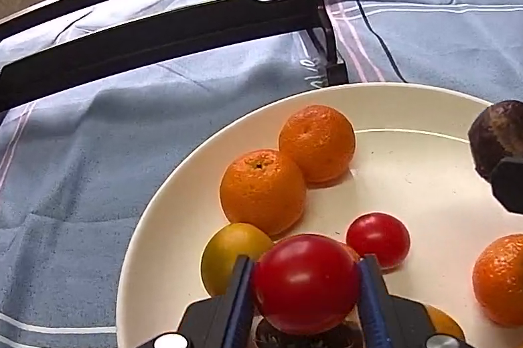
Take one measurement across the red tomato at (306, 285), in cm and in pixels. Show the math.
True span ≈ 2.8 cm
Opposite edges: (294, 235), (318, 333)
Span in pixels = √((318 - 294)² + (333 - 235)²) = 101 px
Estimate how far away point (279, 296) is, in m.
0.103
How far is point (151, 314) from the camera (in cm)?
17.2
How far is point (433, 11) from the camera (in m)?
0.403
